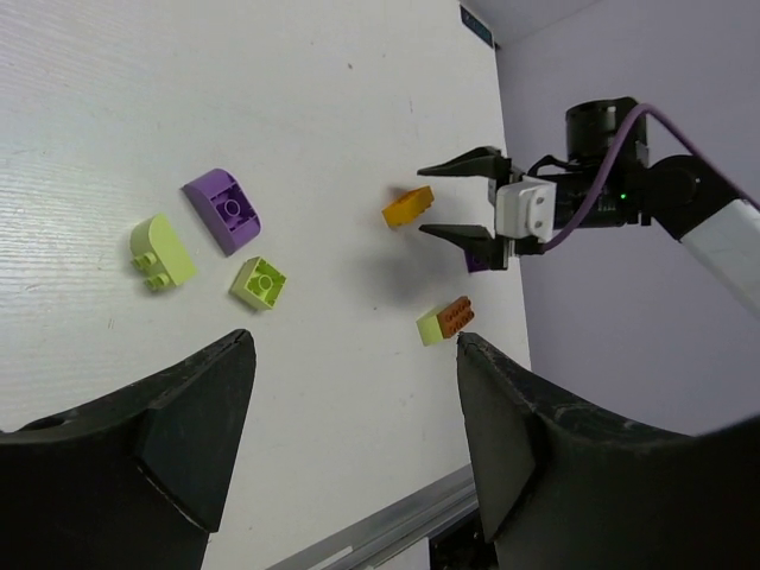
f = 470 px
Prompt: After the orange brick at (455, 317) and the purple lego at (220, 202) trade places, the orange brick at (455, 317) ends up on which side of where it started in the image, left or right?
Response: Left.

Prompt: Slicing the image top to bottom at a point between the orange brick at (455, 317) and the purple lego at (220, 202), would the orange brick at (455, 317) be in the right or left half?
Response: Right.

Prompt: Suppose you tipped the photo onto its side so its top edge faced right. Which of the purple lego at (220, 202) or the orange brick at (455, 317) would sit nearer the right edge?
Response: The purple lego.

